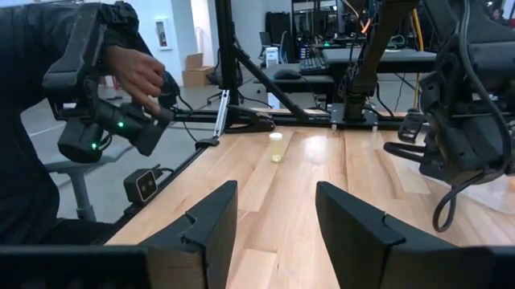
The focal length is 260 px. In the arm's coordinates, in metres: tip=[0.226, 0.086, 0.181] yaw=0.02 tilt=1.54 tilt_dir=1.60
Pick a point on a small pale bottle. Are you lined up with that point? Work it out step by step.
Small pale bottle: at (276, 136)
Where the gripper would land if lowered straight down: below the image
Offset right in the image ≈ 0.023 m
Offset up in the image ≈ 0.428 m
Image right, in the arm's axes = (cos(yaw), sin(yaw)) = (cos(0.02), sin(0.02)) = (1.000, 0.020)
Image up, in the arm's axes = (-sin(yaw), cos(yaw)) = (-0.020, 1.000)
Move = offset right × image right + offset up × image up = 0.023 × (1.000, 0.020) + 0.428 × (-0.020, 1.000) = (0.014, 0.428) m
Target = tip + move = (0.226, 0.086) + (0.014, 0.428) = (0.240, 0.514) m
Length of the move = √(0.014² + 0.428²) = 0.428 m
Lined up (within 0.02 m)? 0.428 ≥ 0.02, so no
